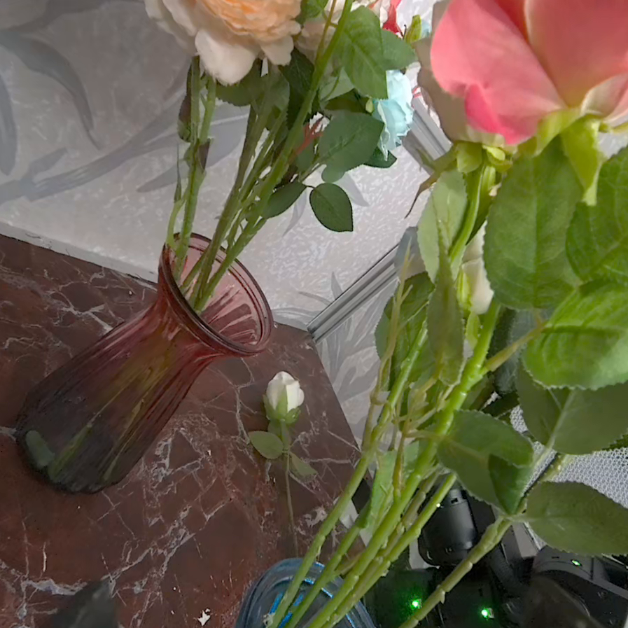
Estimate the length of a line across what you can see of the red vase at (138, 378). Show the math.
Real span ≈ 22.6 cm
Endpoints: (45, 479), (243, 266)
Apparent span = √((243 − 45)² + (479 − 266)²) = 291 px
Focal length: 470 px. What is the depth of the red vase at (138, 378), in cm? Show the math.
Distance from the camera = focal length × real span ÷ apparent span = 470 × 22.6 ÷ 291 = 36.5 cm
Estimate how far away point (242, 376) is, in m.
0.69
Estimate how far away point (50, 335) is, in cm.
47.5
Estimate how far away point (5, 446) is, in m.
0.38
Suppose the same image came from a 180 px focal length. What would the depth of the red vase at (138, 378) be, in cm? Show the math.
Distance from the camera = focal length × real span ÷ apparent span = 180 × 22.6 ÷ 291 = 14.0 cm
